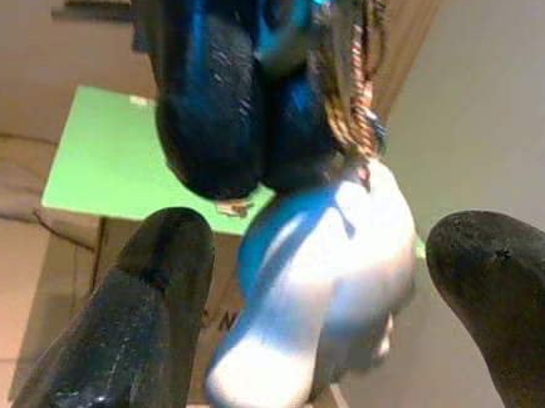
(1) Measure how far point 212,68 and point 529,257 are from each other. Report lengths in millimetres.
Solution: 56 mm
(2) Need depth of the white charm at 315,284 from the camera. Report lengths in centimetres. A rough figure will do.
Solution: 8 cm
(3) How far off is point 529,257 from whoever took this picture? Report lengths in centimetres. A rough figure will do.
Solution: 7 cm
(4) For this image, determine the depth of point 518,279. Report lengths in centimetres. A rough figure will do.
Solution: 7 cm
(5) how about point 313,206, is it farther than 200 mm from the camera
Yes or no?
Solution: no
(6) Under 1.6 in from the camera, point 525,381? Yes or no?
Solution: no
